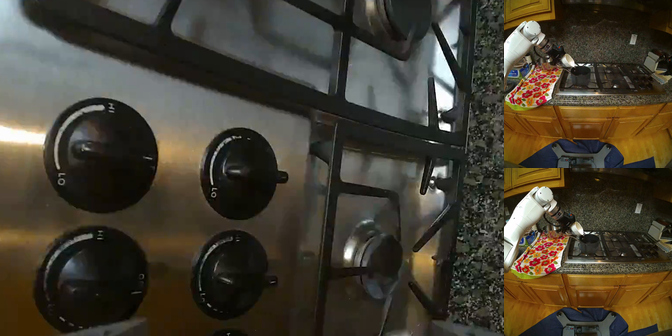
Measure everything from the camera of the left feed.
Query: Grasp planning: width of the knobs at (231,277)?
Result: 2.6 inches
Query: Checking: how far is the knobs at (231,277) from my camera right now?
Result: 12.1 inches
